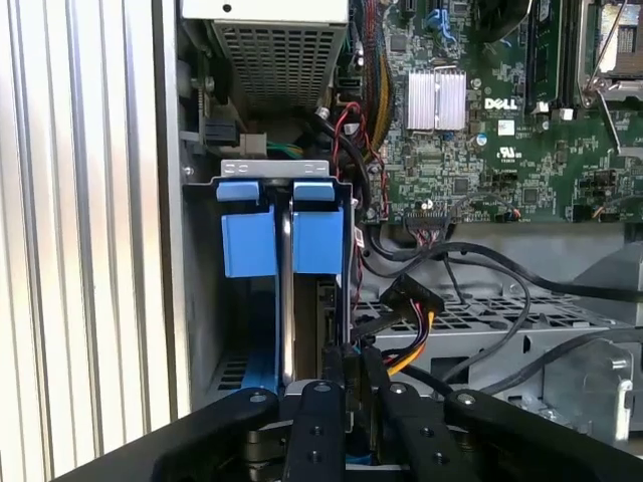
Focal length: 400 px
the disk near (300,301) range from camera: 17.5 centimetres
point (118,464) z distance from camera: 7.9 centimetres
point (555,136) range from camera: 31.4 centimetres
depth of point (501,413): 9.8 centimetres
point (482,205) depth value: 31.5 centimetres
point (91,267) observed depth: 31.5 centimetres
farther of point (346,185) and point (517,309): Point (517,309)
